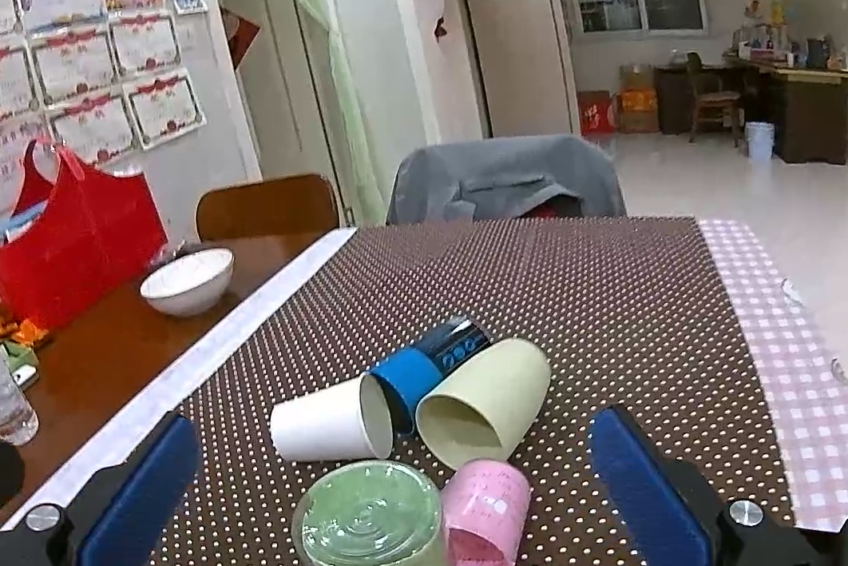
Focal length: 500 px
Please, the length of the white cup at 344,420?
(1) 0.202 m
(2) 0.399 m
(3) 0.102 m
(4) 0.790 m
3

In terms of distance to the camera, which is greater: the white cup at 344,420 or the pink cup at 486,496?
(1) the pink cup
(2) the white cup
2

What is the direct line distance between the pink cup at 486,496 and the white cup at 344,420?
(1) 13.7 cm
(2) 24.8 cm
1

